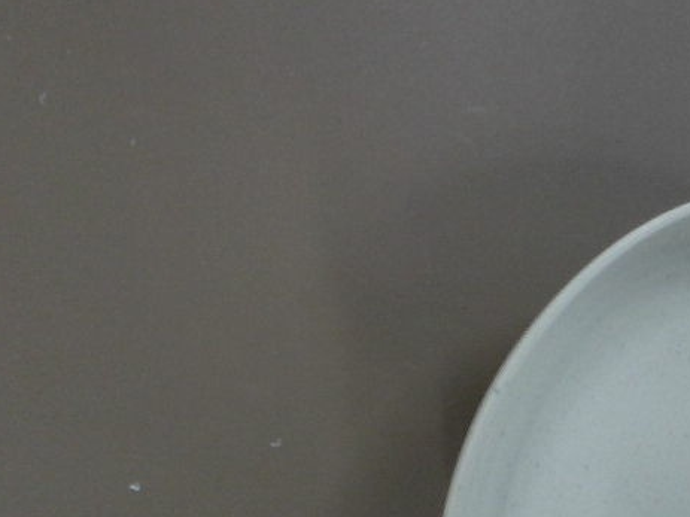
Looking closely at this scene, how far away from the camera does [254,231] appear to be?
19.1 centimetres

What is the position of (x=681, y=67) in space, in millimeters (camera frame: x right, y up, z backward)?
(111, 63, -222)

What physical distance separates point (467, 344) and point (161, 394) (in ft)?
0.281

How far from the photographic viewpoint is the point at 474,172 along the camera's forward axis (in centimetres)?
20.5

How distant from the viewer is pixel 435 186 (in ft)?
0.664

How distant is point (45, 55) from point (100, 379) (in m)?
0.085

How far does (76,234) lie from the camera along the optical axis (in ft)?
0.600

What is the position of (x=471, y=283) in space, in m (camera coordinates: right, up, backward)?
(0.037, -0.007, -0.202)

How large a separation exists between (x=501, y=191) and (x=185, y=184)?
0.091 metres

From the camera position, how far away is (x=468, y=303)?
0.202 metres

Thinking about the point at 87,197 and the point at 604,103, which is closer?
the point at 87,197

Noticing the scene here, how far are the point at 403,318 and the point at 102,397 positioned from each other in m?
0.082

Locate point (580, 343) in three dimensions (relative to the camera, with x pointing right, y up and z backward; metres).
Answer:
(0.064, -0.023, -0.185)

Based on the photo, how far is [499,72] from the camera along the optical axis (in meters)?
0.209

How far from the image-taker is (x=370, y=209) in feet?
0.650

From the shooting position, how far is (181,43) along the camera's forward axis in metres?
0.191

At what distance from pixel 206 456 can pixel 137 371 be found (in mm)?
29

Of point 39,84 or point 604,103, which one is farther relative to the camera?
point 604,103

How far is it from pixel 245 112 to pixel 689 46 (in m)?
0.147

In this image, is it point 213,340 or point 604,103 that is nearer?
point 213,340

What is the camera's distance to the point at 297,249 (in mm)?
193
